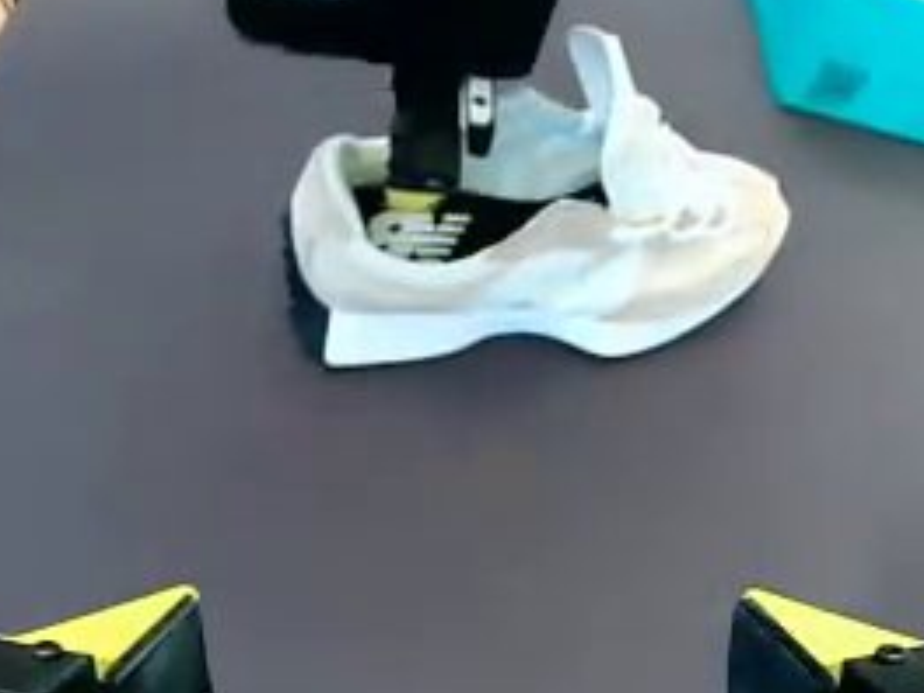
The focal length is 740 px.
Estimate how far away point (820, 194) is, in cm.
48.7
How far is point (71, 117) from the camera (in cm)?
46.0
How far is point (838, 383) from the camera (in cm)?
42.1
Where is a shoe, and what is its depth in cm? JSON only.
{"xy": [652, 253], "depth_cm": 37.2}
